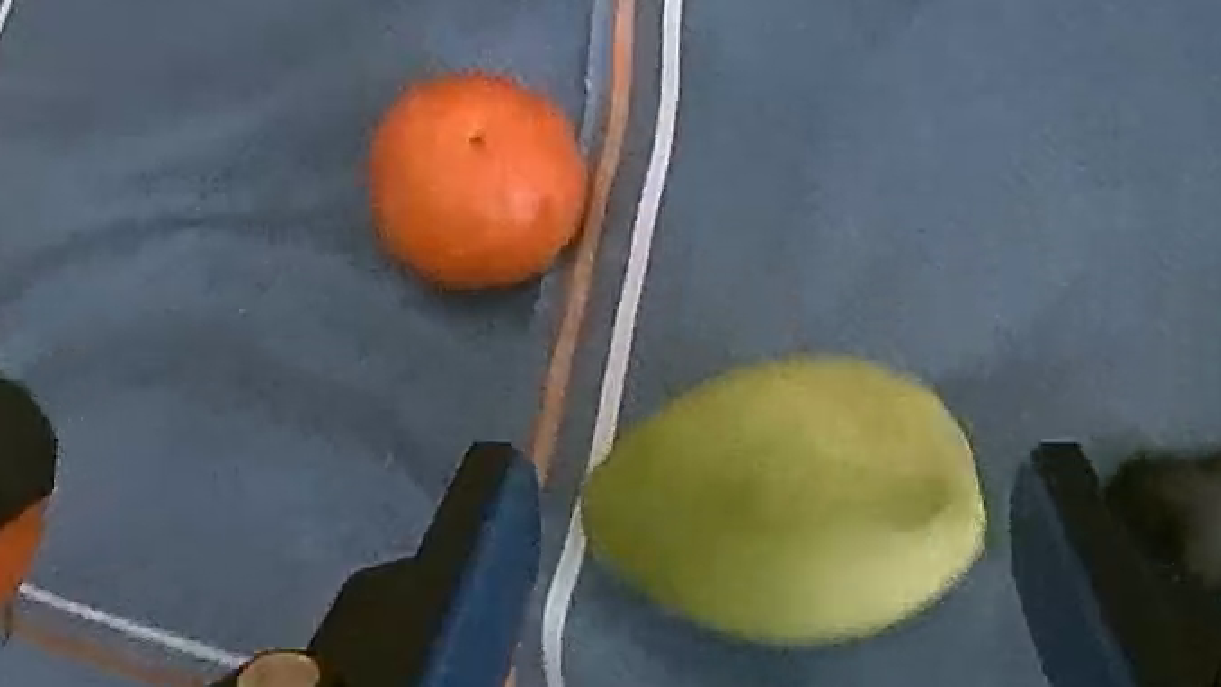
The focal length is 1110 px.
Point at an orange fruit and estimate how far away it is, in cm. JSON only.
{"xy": [477, 162], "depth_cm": 17.3}
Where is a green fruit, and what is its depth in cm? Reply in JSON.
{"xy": [795, 504], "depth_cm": 11.1}
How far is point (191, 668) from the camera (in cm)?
16.5
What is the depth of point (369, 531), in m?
0.172
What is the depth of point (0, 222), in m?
0.219
